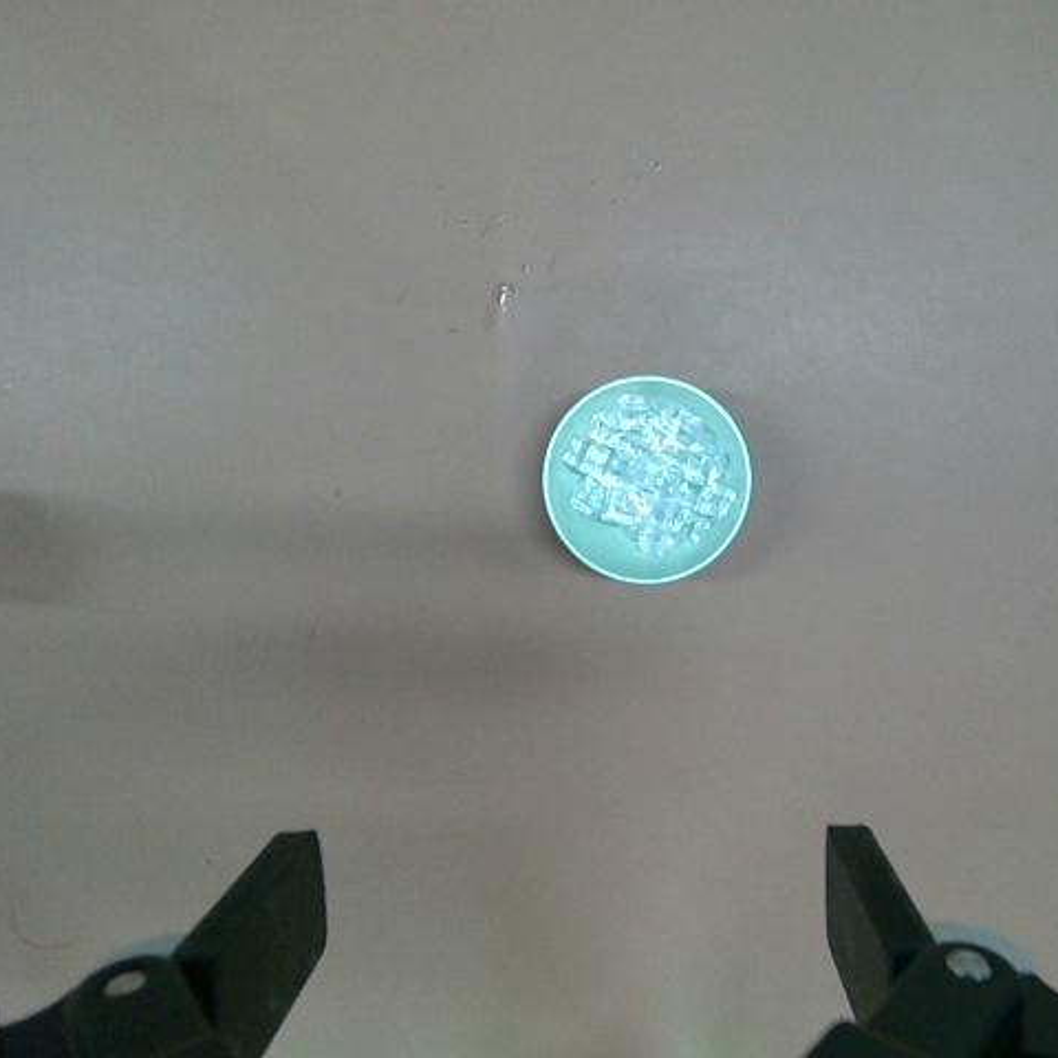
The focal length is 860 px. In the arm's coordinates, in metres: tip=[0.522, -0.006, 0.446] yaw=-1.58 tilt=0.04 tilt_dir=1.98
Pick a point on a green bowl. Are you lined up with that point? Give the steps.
Green bowl: pixel (605, 549)
Where the gripper would land: (629, 538)
Gap right in the picture ≈ -0.016 m
Gap up in the picture ≈ -0.006 m
Picture right, in the arm's axes = (cos(yaw), sin(yaw)) = (cos(-1.58), sin(-1.58)) = (-0.009, -1.000)
Picture up, in the arm's axes = (-sin(yaw), cos(yaw)) = (1.000, -0.009)
Move = gap right × picture right + gap up × picture up = -0.016 × (-0.009, -1.000) + (-0.006) × (1.000, -0.009) = (-0.006, 0.016) m
Target = tip + move = (0.522, -0.006) + (-0.006, 0.016) = (0.516, 0.010) m
Distance to move = √((-0.006)² + 0.016²) = 0.017 m
Lined up (within 0.02 m)? 0.017 < 0.02, so yes
